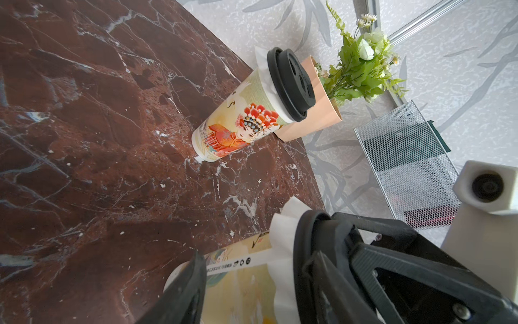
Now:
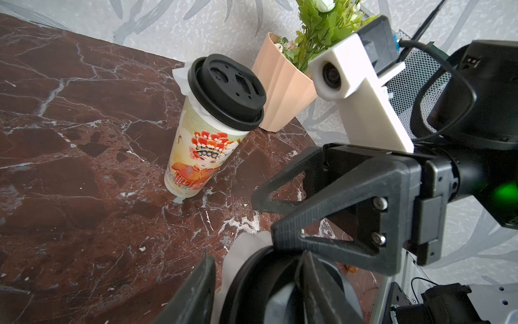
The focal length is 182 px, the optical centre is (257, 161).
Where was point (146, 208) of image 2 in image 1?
[173, 153]
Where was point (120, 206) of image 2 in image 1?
[153, 141]
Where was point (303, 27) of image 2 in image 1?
[339, 63]
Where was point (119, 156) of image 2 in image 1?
[161, 98]
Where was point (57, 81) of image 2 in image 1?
[127, 10]
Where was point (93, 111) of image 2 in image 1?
[149, 50]
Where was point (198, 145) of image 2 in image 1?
[248, 115]
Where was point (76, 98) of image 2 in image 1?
[139, 32]
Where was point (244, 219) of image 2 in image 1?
[245, 201]
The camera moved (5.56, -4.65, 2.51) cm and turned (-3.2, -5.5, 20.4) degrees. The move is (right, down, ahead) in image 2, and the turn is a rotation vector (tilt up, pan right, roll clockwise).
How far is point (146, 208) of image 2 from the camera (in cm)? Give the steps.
Same point in image 1: (173, 153)
Lens distortion: small
Corrected for the turn = (173, 153) rotated by (3.2, 5.5, -20.4) degrees = (194, 169)
Shift in x = 194 - 146 = 48 px
Pixels from centre = 194 - 257 = -63 px
Depth = (focal length × move right - pixels from centre × move ahead) / shift = (182 × 5.56 - (-63) × 2.51) / 48 = (1011.92 - (-158.13)) / 48 = 1170.05 / 48 = 24.4 cm
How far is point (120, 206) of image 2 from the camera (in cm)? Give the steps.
Same point in image 1: (153, 141)
Lens distortion: small
Corrected for the turn = (153, 141) rotated by (3.2, 5.5, -20.4) degrees = (172, 165)
Shift in x = 172 - 120 = 52 px
Pixels from centre = 172 - 257 = -85 px
Depth = (focal length × move right - pixels from centre × move ahead) / shift = (182 × 5.56 - (-85) × 2.51) / 52 = (1011.92 - (-213.35)) / 52 = 1225.27 / 52 = 23.6 cm
